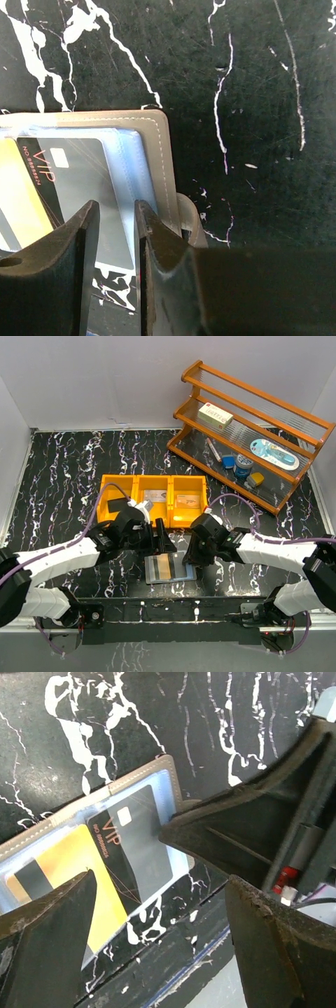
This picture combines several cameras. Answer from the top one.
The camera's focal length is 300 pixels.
Which side would I find the silvery card located at <82, 175> on relative to my fingers, left or right?
=> Left.
How much approach distance remains between the fingertips and the silvery card located at <82, 175> in centimeters?
=> Approx. 1.7 centimetres.
